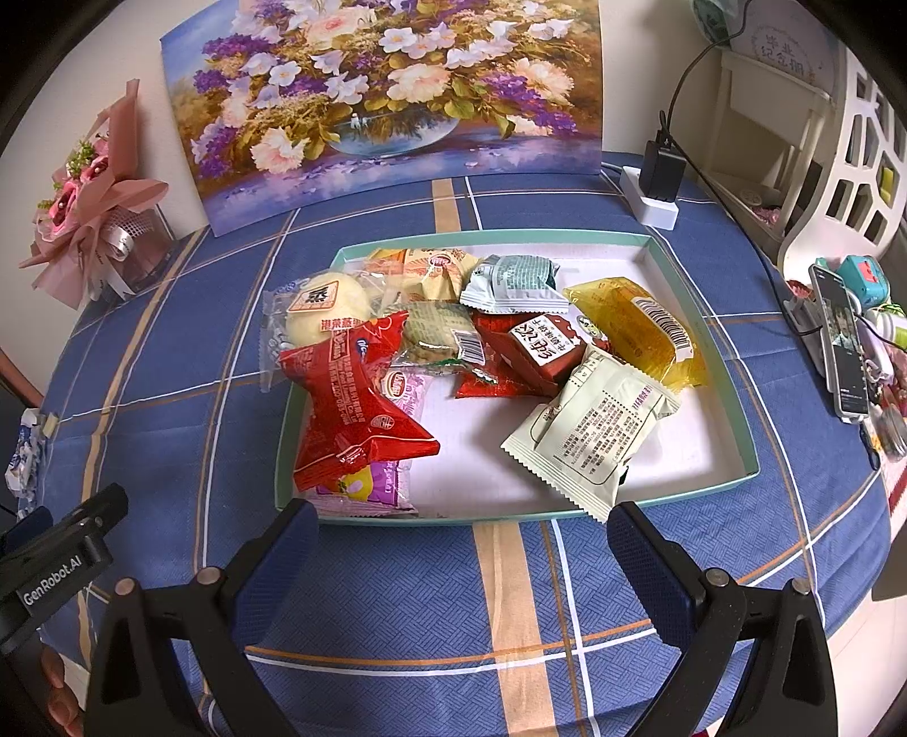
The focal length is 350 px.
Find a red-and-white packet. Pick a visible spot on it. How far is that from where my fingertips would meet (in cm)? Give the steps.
Where the fingertips would meet: pixel (461, 494), depth ≈ 12.9 cm
Red-and-white packet: pixel (357, 428), depth ≈ 13.9 cm
Forward = object depth - fingertip depth = 13.9 - 12.9 = 1.0 cm
Right of the fingertips ≈ -4.3 cm
Down from the fingertips ≈ -2.4 cm
Distance = √(forward² + right² + down²) = √(1.0² + (-4.3)² + (-2.4)²) = 5.0 cm
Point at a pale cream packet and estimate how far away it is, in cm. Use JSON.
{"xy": [577, 441], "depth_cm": 16.2}
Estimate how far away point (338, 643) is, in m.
0.16
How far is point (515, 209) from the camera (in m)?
0.35
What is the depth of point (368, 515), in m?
0.17
